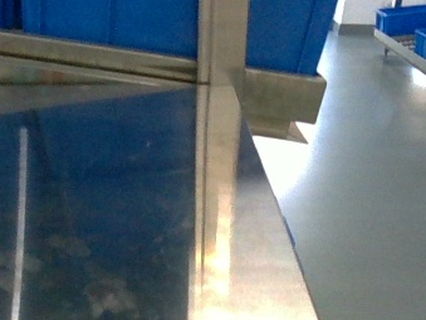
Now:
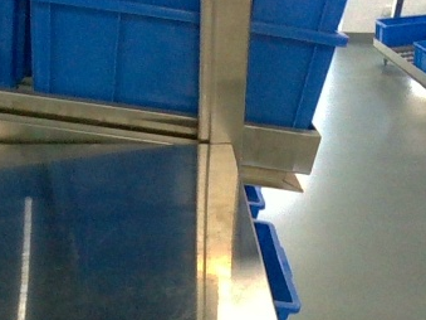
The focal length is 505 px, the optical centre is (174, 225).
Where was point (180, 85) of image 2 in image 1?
[178, 24]
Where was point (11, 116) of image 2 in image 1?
[0, 57]
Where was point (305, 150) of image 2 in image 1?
[310, 96]
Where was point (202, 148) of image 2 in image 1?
[202, 88]
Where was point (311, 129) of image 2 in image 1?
[316, 75]
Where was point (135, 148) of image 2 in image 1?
[130, 89]
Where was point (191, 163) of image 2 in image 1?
[190, 102]
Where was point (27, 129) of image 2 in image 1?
[16, 69]
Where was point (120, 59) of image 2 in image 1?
out of view
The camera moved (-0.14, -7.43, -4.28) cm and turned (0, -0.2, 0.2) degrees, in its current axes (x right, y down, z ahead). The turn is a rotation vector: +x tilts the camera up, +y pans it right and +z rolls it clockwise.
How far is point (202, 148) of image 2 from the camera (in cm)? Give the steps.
In image 1: (202, 88)
Lens distortion: small
With the camera's turn undone = (202, 88) rotated by (0, 0.2, -0.2) degrees = (203, 88)
Disparity in y = 88 - 148 = -60 px
Pixels from centre = 88 - 225 = -137 px
Depth = (focal length * move down - pixels from centre * move ahead) / disparity = (505 * (-7.43) - (-137) * (-4.28)) / (-60) = (-3752.15 - 586.36) / (-60) = -4338.51 / (-60) = 72.3 cm
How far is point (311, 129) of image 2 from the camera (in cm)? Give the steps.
In image 1: (316, 75)
Lens distortion: small
With the camera's turn undone = (316, 75) rotated by (0, 0.2, -0.2) degrees = (317, 74)
Disparity in y = 74 - 129 = -55 px
Pixels from centre = 74 - 225 = -151 px
Depth = (focal length * move down - pixels from centre * move ahead) / disparity = (505 * (-7.43) - (-151) * (-4.28)) / (-55) = (-3752.15 - 646.28) / (-55) = -4398.43 / (-55) = 80.0 cm
